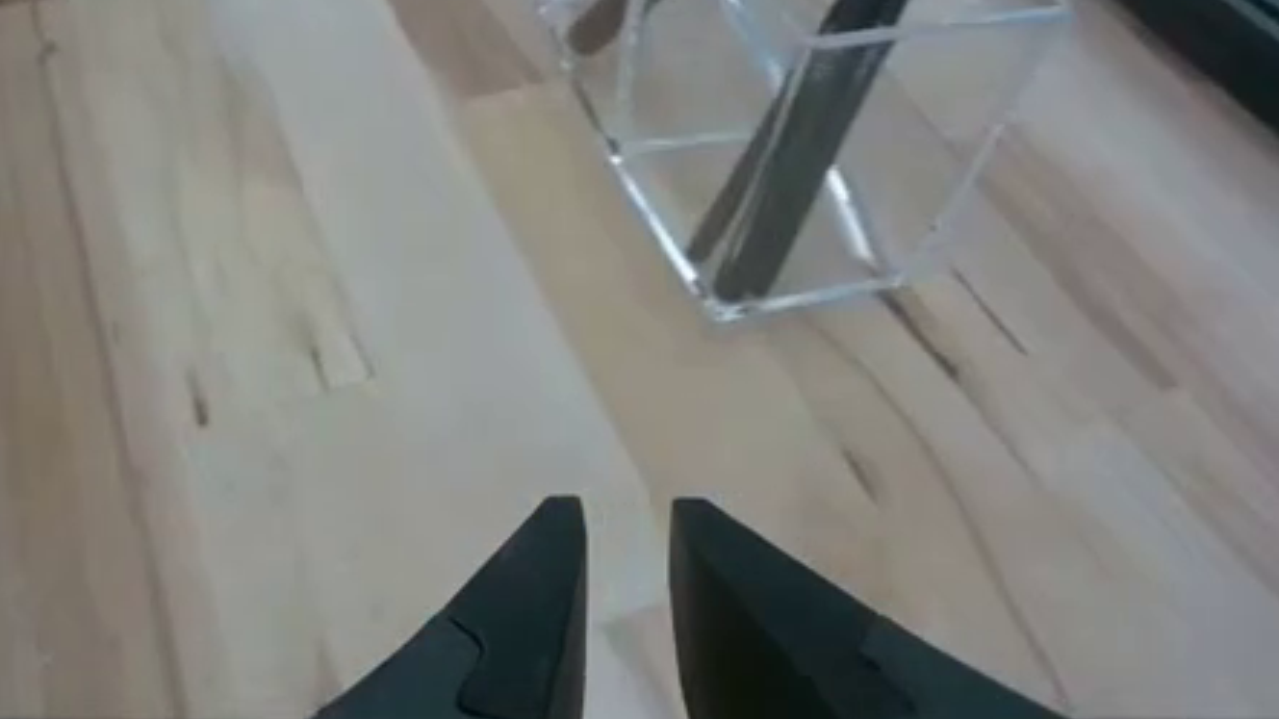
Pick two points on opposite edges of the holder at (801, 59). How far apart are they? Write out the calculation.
Physical span: about 13.7 cm
Edge pixels: (573, 82), (1026, 82)
Span in pixels = 1026 - 573 = 453 px
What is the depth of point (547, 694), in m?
0.06
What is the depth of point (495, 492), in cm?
19.3
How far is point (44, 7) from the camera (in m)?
0.27
